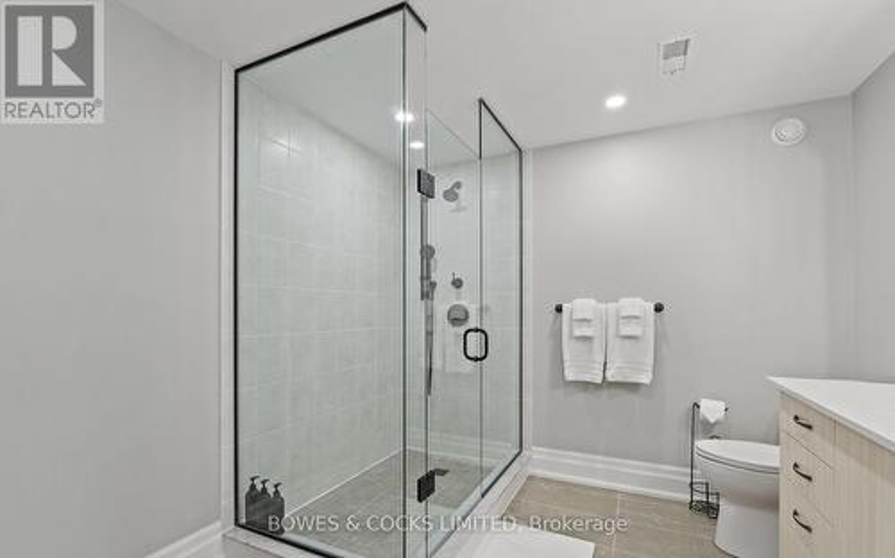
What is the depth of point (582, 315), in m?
2.82
